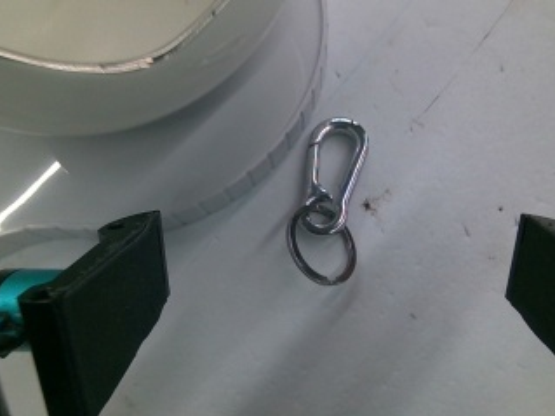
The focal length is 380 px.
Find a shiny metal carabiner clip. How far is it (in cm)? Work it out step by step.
Position in the image: (338, 126)
Edge pixels: (317, 234), (345, 119)
Size in the image = √((345 − 317)² + (234 − 119)²) = 118 px
Actual size ≈ 4.8 cm
Distance from the camera = focal length × actual size / size in the image = 380 × 4.8 / 118 = 15.5 cm
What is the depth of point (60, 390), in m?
0.061
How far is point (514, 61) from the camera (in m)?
0.162
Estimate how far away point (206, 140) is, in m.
0.137
